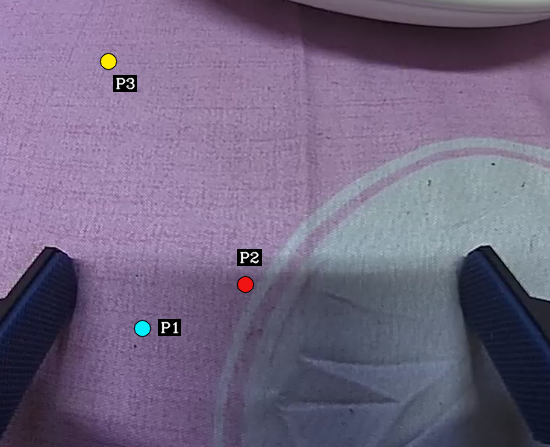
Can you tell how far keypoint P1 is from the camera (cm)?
11.0
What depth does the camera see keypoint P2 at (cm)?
11.5
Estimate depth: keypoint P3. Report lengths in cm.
14.1
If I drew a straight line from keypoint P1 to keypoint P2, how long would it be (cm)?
2.8
